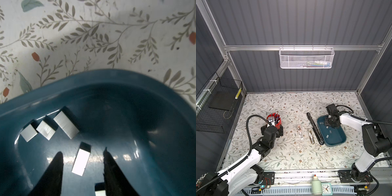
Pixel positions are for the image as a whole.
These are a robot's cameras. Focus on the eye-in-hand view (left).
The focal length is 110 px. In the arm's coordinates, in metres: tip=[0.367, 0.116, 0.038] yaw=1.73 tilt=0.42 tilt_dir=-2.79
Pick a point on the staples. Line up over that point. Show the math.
Staples: at (80, 160)
Where the gripper would land: (84, 145)
Gap right in the image ≈ -0.003 m
Gap up in the image ≈ -0.014 m
Image right, in the arm's axes = (cos(yaw), sin(yaw)) = (cos(1.73), sin(1.73)) = (-0.159, 0.987)
Image up, in the arm's axes = (-sin(yaw), cos(yaw)) = (-0.987, -0.159)
Move = gap right × image right + gap up × image up = -0.003 × (-0.159, 0.987) + (-0.014) × (-0.987, -0.159) = (0.014, -0.001) m
Target = tip + move = (0.367, 0.116) + (0.014, -0.001) = (0.381, 0.115) m
Length of the move = √(0.014² + (-0.001)²) = 0.014 m
Already lined up (within 0.02 m)? 0.014 < 0.02, so yes
